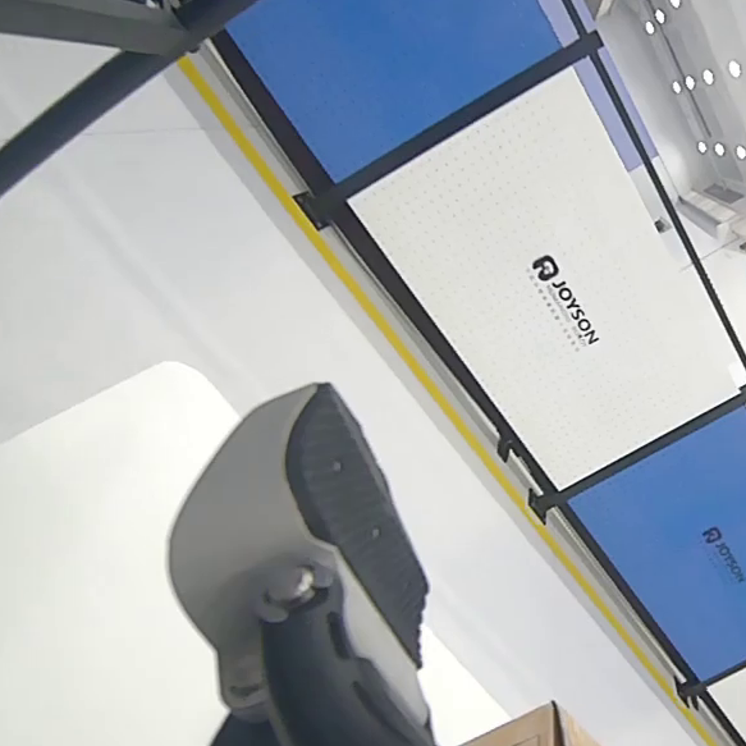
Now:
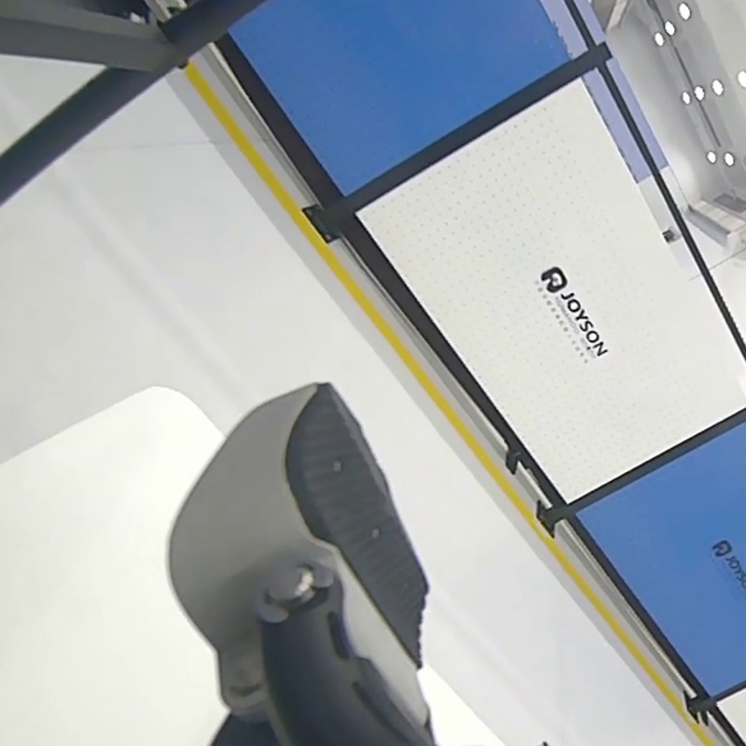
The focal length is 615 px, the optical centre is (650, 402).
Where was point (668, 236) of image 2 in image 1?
[659, 225]
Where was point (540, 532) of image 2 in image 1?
[532, 519]
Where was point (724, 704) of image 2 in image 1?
[714, 688]
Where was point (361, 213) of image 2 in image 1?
[352, 200]
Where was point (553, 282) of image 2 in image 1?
[544, 270]
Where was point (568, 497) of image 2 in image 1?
[560, 484]
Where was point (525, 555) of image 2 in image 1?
[517, 542]
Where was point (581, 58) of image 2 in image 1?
[572, 46]
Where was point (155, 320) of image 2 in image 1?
[149, 306]
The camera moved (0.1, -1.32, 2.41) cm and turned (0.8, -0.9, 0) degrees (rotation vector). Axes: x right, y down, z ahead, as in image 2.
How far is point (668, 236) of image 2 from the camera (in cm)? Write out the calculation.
Same point in image 1: (659, 225)
Lens distortion: small
With the camera's turn undone = (659, 225) rotated by (-0.8, 0.9, 0) degrees = (669, 234)
Shift in y = 234 - 236 = -2 px, too small to triangulate
Estimated depth: about 237.7 cm
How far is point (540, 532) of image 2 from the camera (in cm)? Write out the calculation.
Same point in image 1: (532, 519)
Lens distortion: small
With the camera's turn undone = (532, 519) rotated by (-0.8, 0.9, 0) degrees = (542, 528)
Shift in y = 528 - 532 = -4 px, too small to triangulate
Estimated depth: about 265.9 cm
